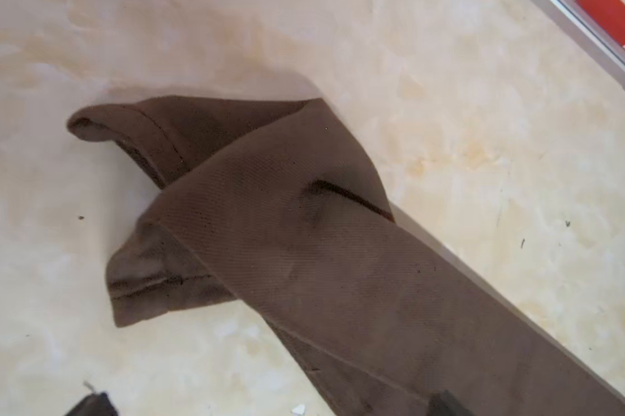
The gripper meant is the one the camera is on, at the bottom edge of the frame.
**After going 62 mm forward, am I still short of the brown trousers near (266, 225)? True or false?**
true

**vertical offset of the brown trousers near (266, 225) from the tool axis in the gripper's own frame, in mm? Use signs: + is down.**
-2

